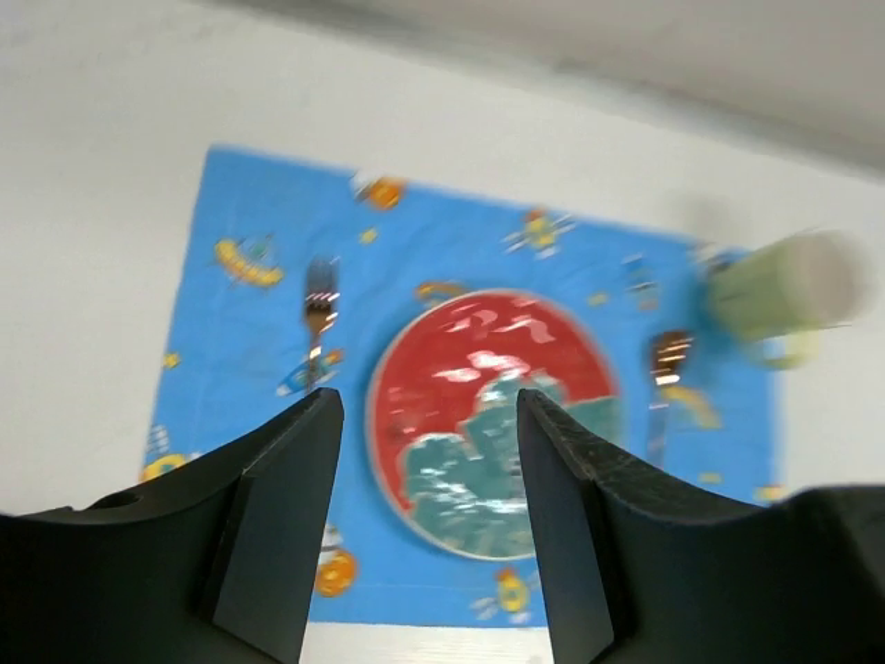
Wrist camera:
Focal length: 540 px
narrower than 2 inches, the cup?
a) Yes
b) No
b) No
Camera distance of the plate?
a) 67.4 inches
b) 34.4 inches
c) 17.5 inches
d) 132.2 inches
c) 17.5 inches
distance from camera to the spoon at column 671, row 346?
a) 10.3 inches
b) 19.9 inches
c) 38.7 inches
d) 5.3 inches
b) 19.9 inches
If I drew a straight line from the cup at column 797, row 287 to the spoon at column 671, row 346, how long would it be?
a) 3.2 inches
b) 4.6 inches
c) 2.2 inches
b) 4.6 inches
